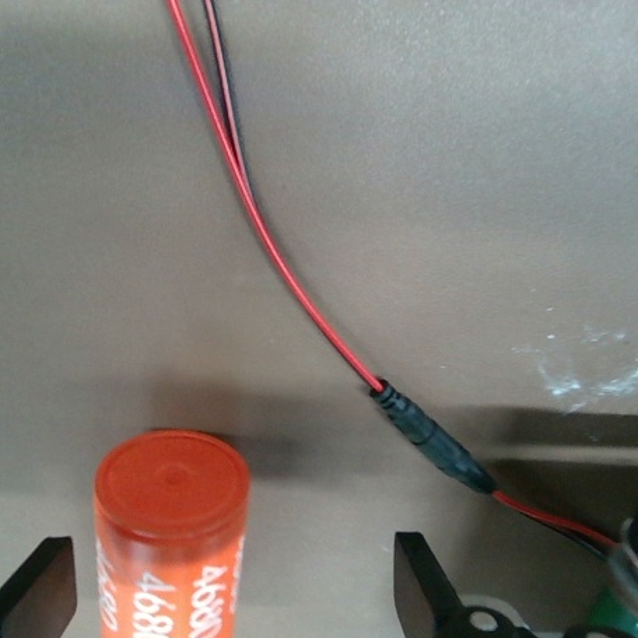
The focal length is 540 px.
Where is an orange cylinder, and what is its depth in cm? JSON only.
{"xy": [172, 488], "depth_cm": 15.9}
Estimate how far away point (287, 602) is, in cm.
22.2
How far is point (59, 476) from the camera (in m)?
0.189
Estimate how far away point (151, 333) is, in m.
0.164
